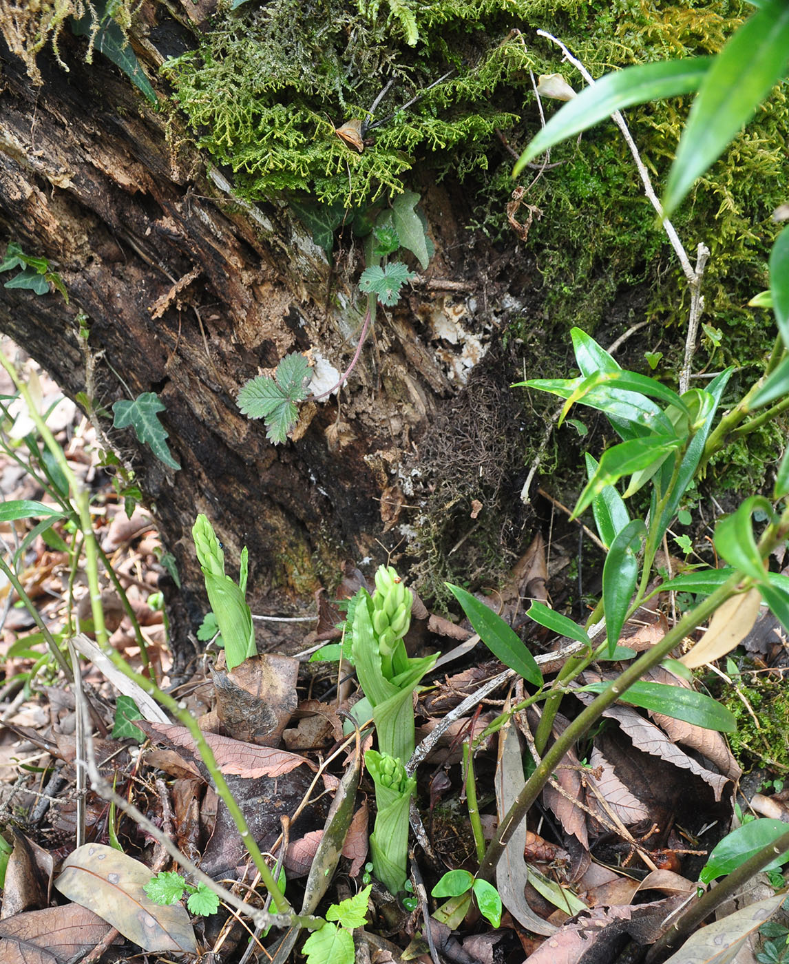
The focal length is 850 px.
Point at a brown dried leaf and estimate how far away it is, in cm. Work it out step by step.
Location: (229, 751)
Edge pixels: (135, 724), (316, 768)
Size in pixels = sqrt((316 - 135)**2 + (768 - 724)**2) = 186 px
Real size ~ 9.3 cm
Depth = focal length * real size / size in pixels = 850 * 9.3 / 186 = 42.5 cm
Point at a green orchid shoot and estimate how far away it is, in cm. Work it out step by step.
Location: (390, 713)
Edge pixels: (383, 566), (395, 893)
Size in pixels = sqrt((395 - 383)**2 + (893 - 566)**2) = 327 px
Real size ~ 14.0 cm
Depth = focal length * real size / size in pixels = 850 * 14.0 / 327 = 36.4 cm
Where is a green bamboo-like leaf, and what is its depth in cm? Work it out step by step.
Location: (617, 99)
Edge pixels: (513, 171), (709, 57)
Size in pixels = sqrt((709 - 513)**2 + (171 - 57)**2) = 227 px
Real size ~ 6.4 cm
Depth = focal length * real size / size in pixels = 850 * 6.4 / 227 = 24.0 cm
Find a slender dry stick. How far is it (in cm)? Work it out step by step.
Location: (664, 221)
Edge pixels: (542, 30), (687, 385)
Size in pixels = sqrt((687 - 542)**2 + (385 - 30)**2) = 383 px
Real size ~ 18.9 cm
Depth = focal length * real size / size in pixels = 850 * 18.9 / 383 = 41.9 cm
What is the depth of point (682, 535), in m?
0.49
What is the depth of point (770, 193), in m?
0.46
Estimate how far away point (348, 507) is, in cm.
51.6
